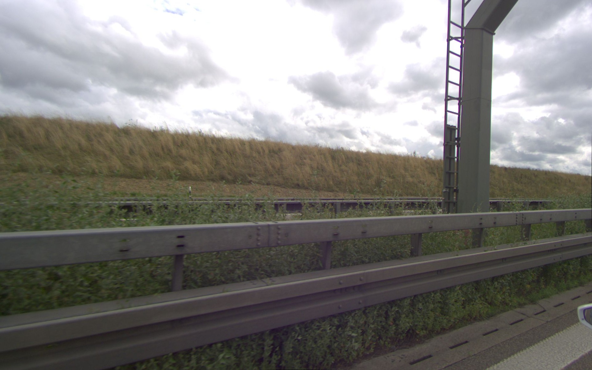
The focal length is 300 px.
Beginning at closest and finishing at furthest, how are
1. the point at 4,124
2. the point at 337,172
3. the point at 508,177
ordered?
the point at 4,124 → the point at 337,172 → the point at 508,177

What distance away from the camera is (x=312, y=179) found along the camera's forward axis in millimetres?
27328

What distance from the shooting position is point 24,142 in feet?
63.0

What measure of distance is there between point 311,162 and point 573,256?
83.1 feet

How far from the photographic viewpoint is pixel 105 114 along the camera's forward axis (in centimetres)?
2399

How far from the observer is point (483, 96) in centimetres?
546

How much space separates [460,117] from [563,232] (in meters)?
2.78

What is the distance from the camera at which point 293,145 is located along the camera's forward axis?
32.5 meters

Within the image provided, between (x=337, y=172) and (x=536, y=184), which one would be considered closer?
(x=337, y=172)

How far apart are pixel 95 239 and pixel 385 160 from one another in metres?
38.1

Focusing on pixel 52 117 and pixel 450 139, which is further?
pixel 52 117

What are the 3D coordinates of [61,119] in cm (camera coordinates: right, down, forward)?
(-1727, -476, 2218)

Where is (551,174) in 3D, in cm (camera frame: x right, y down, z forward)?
(5410, -271, 6476)

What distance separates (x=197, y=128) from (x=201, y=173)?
7095 millimetres

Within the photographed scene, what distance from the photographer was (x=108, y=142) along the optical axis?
21.6 m

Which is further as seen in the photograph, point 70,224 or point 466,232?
point 466,232

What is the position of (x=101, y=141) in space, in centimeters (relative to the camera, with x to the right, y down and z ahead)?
(-1410, -317, 2174)

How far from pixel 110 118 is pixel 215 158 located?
865cm

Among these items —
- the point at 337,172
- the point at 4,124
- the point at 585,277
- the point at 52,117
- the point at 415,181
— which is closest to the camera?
the point at 585,277

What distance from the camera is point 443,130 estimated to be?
5.95 meters

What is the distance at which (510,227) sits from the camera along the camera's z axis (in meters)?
4.81

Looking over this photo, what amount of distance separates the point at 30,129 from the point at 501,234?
87.0 ft

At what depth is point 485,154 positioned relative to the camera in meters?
5.54
